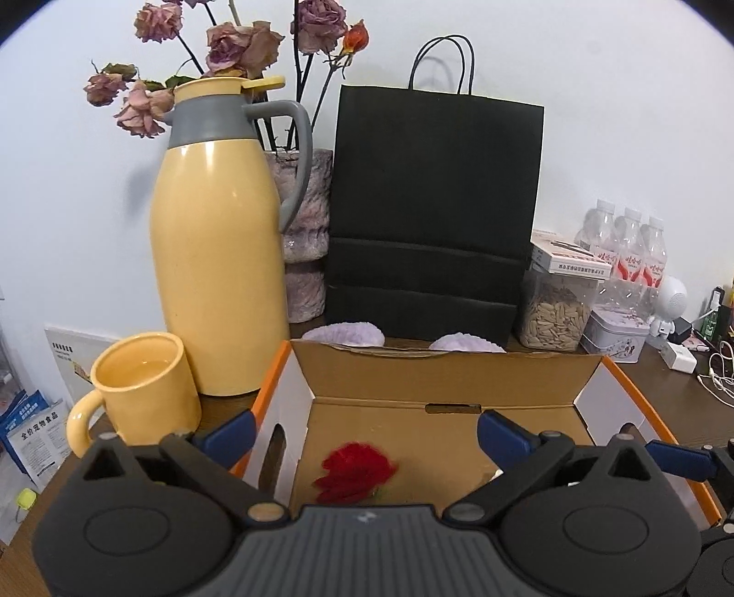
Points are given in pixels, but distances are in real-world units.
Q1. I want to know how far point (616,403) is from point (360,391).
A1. 25.7 cm

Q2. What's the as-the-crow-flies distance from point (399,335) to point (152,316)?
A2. 54.1 cm

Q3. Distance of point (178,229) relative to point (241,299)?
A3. 8.7 cm

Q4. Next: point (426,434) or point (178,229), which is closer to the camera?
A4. point (178,229)

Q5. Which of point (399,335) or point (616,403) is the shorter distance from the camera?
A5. point (616,403)

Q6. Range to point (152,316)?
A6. 63.5 cm

